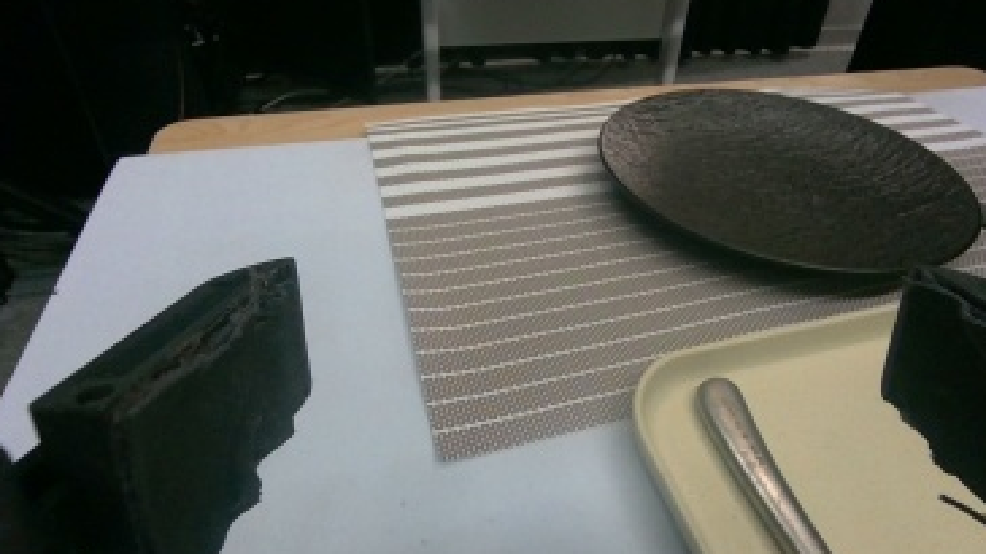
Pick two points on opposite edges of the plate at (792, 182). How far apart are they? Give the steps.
True span: about 20.1 cm
Edge pixels: (601, 140), (979, 221)
Span in the image = sqrt((979 - 601)^2 + (221 - 140)^2) = 387 px
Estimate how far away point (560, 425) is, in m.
0.212
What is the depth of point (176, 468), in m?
0.062
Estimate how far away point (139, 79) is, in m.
1.150
